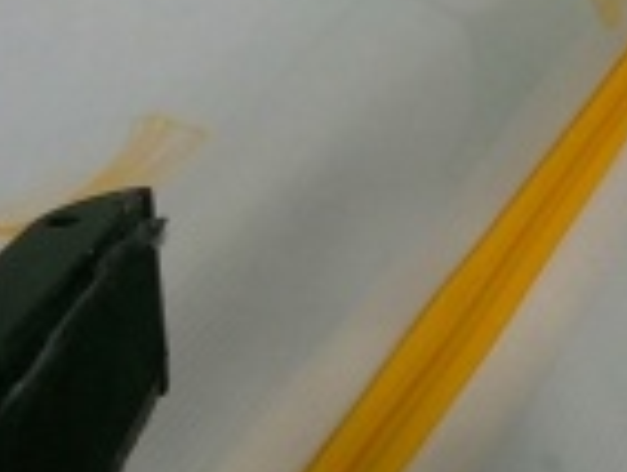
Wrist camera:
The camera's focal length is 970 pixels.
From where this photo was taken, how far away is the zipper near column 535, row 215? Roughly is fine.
17 centimeters
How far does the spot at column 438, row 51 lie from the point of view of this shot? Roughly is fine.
19 centimeters
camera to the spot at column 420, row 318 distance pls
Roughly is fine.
16 centimeters
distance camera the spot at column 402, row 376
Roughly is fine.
15 centimeters
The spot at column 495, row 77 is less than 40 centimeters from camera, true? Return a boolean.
True
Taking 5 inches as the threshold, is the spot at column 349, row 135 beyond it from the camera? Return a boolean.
True
